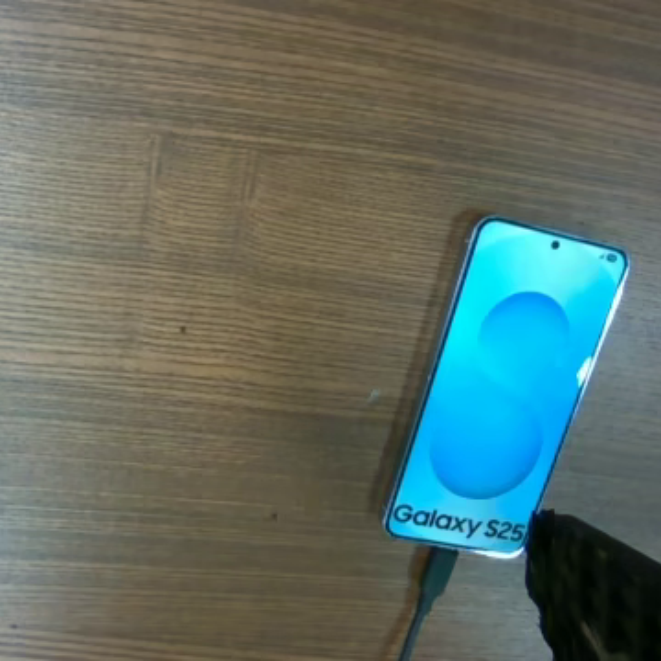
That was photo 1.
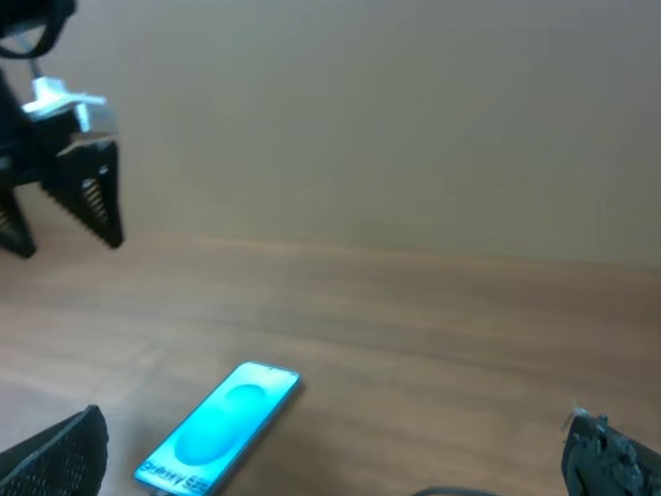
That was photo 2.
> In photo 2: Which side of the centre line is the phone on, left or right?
Left
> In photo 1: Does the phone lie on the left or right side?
Right
